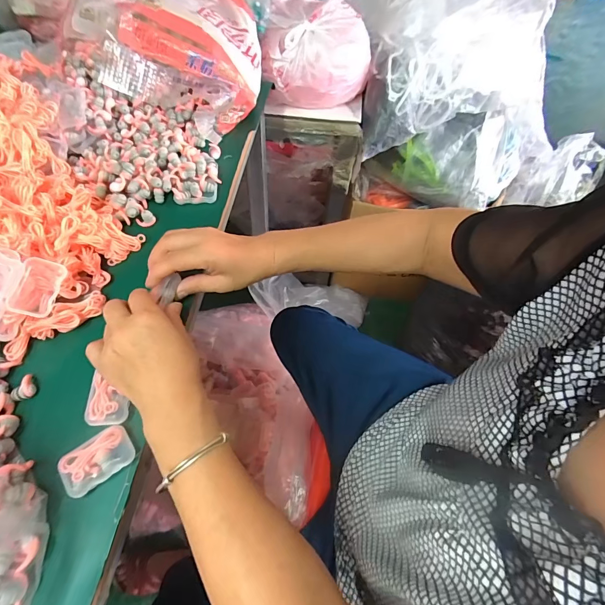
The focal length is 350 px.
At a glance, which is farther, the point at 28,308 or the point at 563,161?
the point at 563,161

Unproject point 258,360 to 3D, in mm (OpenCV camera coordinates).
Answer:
(-110, 138, 848)

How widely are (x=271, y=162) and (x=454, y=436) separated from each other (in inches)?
28.31

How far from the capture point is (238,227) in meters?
1.331

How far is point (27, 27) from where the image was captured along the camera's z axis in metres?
0.598

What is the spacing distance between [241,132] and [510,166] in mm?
688

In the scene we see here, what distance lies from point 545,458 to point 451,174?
2.413 ft

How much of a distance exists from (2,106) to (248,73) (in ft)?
1.080

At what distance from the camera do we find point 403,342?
1123mm

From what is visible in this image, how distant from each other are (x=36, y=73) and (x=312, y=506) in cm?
73.6

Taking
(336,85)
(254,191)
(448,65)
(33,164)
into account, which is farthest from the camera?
(254,191)

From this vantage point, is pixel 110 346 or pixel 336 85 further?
pixel 336 85

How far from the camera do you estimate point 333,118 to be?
0.719 metres

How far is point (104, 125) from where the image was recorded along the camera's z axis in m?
0.459

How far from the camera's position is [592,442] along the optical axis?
190 millimetres

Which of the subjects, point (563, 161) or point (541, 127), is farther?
point (563, 161)

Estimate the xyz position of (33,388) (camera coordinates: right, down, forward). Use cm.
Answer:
(-25.0, 7.9, 31.4)

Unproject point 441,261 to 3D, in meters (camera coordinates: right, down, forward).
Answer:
(0.152, -0.046, 0.397)

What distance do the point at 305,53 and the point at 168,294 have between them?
52.6cm

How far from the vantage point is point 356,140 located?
0.723 meters

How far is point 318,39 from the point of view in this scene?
61.1cm

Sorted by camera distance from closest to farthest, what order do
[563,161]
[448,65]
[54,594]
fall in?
[54,594]
[448,65]
[563,161]

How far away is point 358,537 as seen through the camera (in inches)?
12.96
